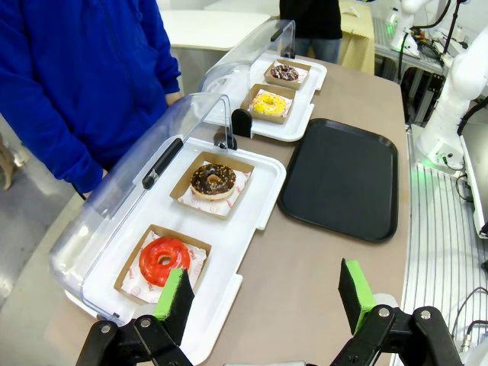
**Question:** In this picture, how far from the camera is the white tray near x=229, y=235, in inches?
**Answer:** 20.4 inches

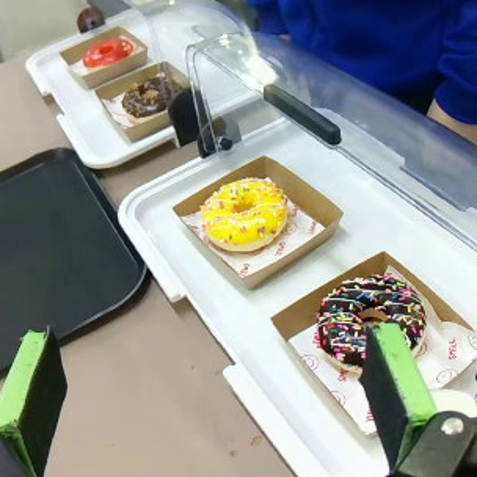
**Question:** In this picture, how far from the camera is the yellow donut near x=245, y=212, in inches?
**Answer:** 23.3 inches

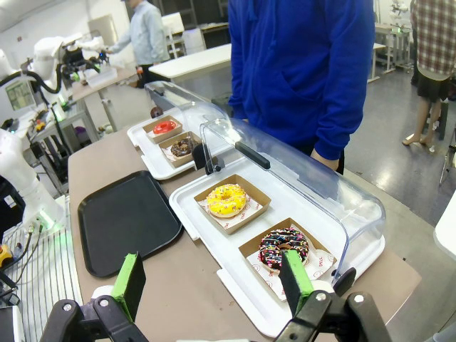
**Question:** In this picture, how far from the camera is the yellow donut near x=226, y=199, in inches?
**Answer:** 23.3 inches

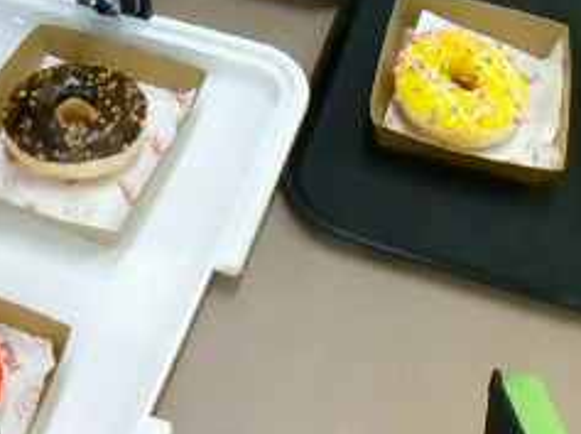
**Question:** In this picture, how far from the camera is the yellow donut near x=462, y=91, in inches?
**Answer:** 22.6 inches

